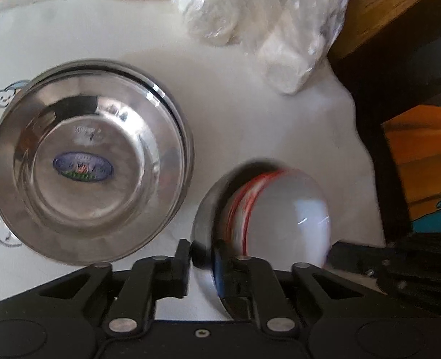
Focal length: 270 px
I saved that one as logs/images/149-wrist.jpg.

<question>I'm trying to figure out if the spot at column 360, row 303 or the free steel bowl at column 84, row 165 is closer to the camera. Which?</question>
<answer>the spot at column 360, row 303</answer>
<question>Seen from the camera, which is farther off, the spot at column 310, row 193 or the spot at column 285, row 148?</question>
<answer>the spot at column 285, row 148</answer>
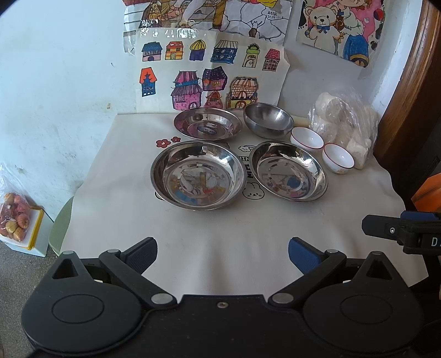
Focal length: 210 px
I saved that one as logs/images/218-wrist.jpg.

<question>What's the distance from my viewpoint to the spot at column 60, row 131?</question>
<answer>49.4 cm</answer>
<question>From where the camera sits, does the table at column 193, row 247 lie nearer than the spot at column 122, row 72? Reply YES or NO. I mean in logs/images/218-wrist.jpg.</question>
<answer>YES</answer>
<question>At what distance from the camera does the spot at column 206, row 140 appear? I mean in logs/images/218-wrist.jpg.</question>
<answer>45.2 cm</answer>
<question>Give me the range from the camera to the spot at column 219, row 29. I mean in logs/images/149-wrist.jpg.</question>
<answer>26.7 cm</answer>
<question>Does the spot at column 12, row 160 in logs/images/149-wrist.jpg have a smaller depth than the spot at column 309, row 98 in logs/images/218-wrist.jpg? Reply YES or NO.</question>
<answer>YES</answer>
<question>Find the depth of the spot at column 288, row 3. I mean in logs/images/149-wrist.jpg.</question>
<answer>21.2 cm</answer>
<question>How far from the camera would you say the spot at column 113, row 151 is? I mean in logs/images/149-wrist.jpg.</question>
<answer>21.3 cm</answer>
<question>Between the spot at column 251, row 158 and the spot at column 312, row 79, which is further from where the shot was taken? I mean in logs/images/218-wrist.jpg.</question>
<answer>the spot at column 312, row 79</answer>
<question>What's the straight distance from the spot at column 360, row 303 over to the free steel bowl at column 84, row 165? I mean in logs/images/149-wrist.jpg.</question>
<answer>20.9 cm</answer>
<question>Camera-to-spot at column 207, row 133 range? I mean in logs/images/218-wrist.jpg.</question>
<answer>47.1 cm</answer>
